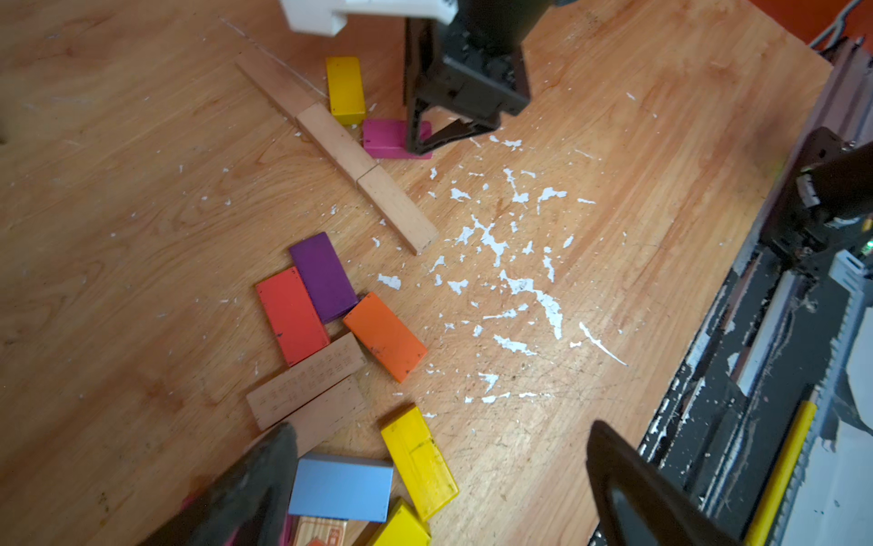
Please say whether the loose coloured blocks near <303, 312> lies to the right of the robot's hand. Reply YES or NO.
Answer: NO.
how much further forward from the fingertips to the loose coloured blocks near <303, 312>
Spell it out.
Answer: Twelve centimetres.
